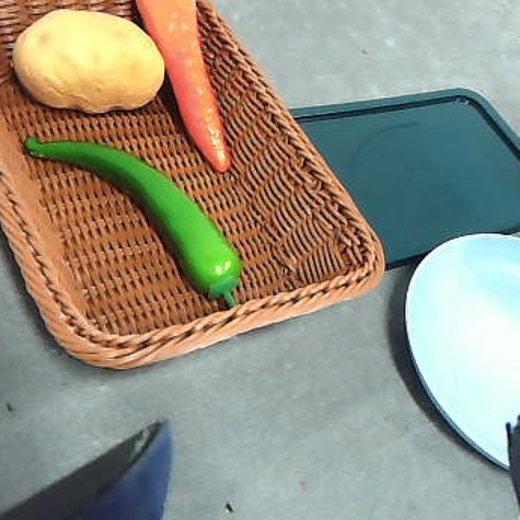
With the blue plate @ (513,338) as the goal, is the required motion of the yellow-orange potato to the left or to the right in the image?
right

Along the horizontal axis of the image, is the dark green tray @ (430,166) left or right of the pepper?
right

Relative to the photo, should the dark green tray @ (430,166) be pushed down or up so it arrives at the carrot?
up

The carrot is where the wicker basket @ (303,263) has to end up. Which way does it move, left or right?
left

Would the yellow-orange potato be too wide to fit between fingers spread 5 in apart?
no

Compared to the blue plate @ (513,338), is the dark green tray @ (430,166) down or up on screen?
up

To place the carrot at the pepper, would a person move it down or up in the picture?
down

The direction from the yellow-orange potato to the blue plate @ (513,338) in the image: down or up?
down

